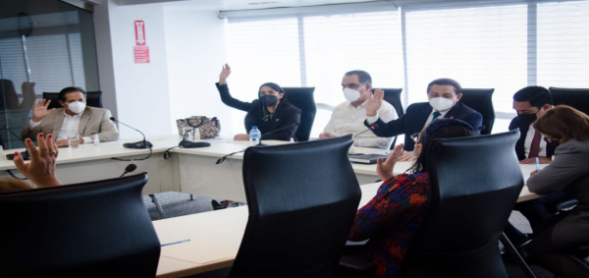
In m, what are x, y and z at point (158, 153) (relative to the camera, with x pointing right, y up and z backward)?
(-1.04, -0.11, -4.46)

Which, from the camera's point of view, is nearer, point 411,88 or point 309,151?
point 309,151

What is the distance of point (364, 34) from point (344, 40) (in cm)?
33

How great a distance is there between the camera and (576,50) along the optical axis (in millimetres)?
5664

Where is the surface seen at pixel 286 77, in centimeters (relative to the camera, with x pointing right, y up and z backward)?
(-12, 87, -819)

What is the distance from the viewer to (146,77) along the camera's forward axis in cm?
722

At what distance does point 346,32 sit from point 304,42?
69 centimetres

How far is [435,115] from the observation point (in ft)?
13.1

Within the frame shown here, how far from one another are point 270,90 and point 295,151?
3309mm

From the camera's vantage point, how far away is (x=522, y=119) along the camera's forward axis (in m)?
3.70

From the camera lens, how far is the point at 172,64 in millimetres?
7816

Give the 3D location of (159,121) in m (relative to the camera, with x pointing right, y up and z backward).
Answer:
(-1.72, 0.23, -7.46)

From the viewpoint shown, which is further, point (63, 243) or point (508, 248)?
point (508, 248)

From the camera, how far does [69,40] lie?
6531 mm

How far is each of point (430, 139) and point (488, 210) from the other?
1.05 feet

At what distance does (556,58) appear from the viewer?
5.80 metres

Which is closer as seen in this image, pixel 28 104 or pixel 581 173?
pixel 581 173

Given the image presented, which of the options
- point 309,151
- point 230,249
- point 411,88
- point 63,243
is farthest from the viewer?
point 411,88

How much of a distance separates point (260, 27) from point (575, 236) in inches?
249

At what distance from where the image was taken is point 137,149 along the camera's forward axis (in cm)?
436

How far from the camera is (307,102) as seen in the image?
4973 millimetres

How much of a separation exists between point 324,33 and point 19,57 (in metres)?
3.73

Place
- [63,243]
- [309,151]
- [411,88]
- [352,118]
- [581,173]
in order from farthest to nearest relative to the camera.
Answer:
[411,88] > [352,118] > [581,173] > [309,151] > [63,243]
